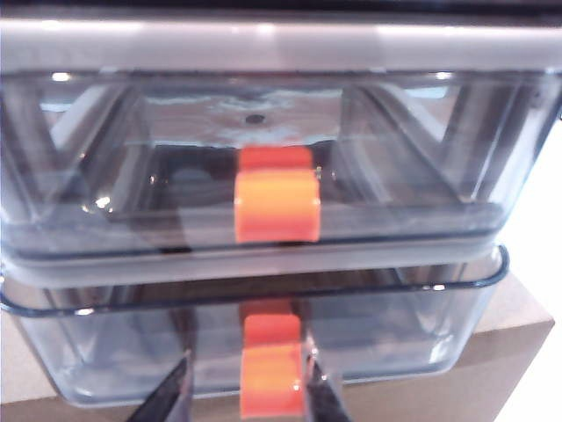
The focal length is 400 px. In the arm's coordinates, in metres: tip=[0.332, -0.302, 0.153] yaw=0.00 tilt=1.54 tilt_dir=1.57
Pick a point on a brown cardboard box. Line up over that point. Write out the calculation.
Brown cardboard box: at (471, 393)
Where the gripper would land: (249, 372)
Error right in the image ≈ 0.090 m
Error up in the image ≈ 0.047 m, after correcting for the viewing angle (in raw pixels, the point is below the landing spot)
Image right, in the arm's axes = (cos(yaw), sin(yaw)) = (cos(0.00), sin(0.00)) = (1.000, 0.000)
Image up, in the arm's axes = (-sin(yaw), cos(yaw)) = (0.000, 1.000)
Move = error right · image right + error up · image up = 0.090 · (1.000, 0.000) + 0.047 · (0.000, 1.000) = (0.090, 0.047) m
Target = tip + move = (0.332, -0.302) + (0.090, 0.047) = (0.422, -0.255) m
Length of the move = √(0.090² + 0.047²) = 0.102 m
Lined up already (within 0.02 m)? 0.102 ≥ 0.02, so no
